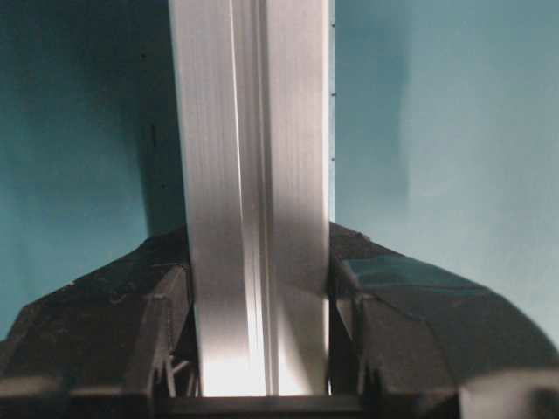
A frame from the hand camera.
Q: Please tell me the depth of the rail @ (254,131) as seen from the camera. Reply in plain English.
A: Estimated at 11.4 cm.
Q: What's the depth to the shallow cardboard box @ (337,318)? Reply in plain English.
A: I don't see any shallow cardboard box in this image.
